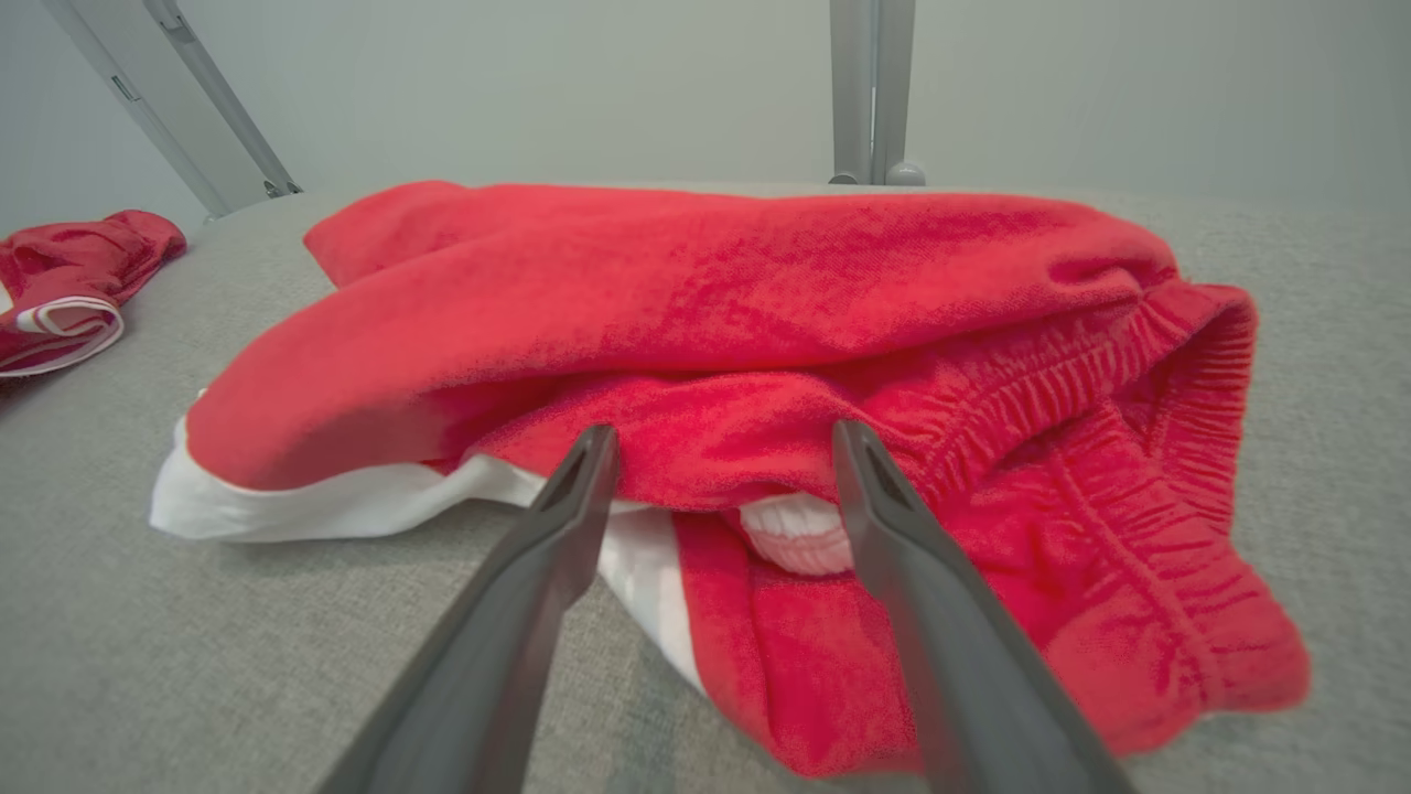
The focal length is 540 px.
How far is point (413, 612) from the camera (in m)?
0.140
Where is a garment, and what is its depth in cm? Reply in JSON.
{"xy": [773, 330], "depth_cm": 11.8}
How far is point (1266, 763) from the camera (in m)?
0.090
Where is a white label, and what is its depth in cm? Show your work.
Position in the image: (799, 533)
Endpoints: (785, 495), (805, 575)
Apparent size = sqrt((805 - 785)**2 + (575 - 495)**2) = 82 px
True size ~ 1.9 cm
Distance from the camera = focal length * true size / apparent size = 540 * 1.9 / 82 = 12.5 cm
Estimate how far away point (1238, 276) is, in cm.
17.8
